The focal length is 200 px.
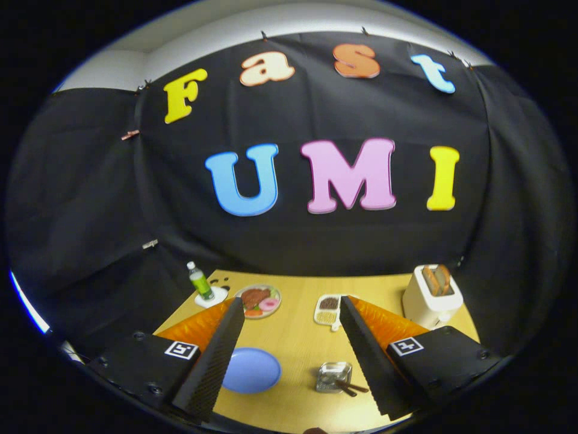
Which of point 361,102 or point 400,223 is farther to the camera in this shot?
point 400,223

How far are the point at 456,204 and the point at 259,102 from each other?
95.2 centimetres

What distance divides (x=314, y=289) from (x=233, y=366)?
19.42 inches

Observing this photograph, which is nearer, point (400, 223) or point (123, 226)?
point (400, 223)

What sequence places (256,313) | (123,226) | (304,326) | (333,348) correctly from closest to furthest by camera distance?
(333,348)
(304,326)
(256,313)
(123,226)

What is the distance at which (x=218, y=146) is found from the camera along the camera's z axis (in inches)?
29.52

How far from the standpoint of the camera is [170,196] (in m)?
0.896

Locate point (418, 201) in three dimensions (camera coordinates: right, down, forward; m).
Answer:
(0.517, -0.080, 0.670)

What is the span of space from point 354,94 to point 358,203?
1.606 feet

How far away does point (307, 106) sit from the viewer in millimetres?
621

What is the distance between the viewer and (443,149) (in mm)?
563

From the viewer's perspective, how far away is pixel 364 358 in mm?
76

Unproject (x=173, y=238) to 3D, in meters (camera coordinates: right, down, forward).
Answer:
(-0.652, 0.131, 0.975)

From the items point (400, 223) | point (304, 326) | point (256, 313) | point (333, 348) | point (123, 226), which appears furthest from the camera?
point (123, 226)

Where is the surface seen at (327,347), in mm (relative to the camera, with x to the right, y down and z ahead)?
(113, 444, 458)

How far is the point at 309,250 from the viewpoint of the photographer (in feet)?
2.781

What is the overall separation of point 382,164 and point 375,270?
1.759 ft

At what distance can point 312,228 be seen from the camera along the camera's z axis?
2.650 feet

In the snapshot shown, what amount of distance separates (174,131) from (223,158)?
34.5 centimetres

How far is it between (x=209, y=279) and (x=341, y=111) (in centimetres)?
105.4

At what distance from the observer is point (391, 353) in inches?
2.37

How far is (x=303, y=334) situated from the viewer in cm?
52.8
